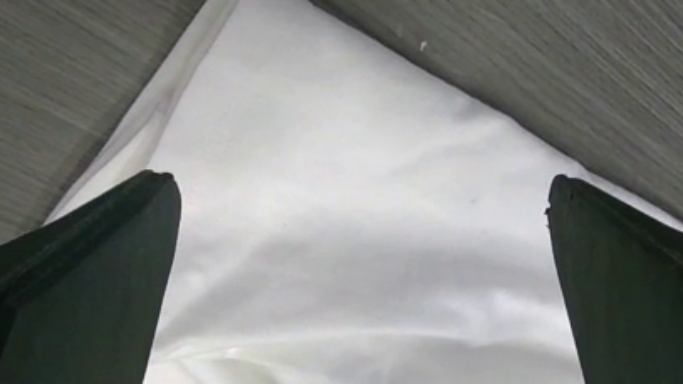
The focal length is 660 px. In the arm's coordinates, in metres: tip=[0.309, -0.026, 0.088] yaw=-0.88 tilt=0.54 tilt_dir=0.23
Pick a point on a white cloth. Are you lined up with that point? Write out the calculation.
White cloth: at (366, 342)
Where the gripper would land: (312, 93)
Error right in the picture ≈ 0.021 m
Error up in the picture ≈ -0.115 m
Picture right, in the arm's axes = (cos(yaw), sin(yaw)) = (cos(-0.88), sin(-0.88)) = (0.637, -0.771)
Picture up, in the arm's axes = (-sin(yaw), cos(yaw)) = (0.771, 0.637)
Move = error right * picture right + error up * picture up = 0.021 * (0.637, -0.771) + (-0.115) * (0.771, 0.637) = (-0.075, -0.089) m
New position = tip + move = (0.309, -0.026) + (-0.075, -0.089) = (0.234, -0.115) m
Distance to move = sqrt((-0.075)^2 + (-0.089)^2) = 0.116 m
Lined up (within 0.02 m)? 0.116 >= 0.02, so no
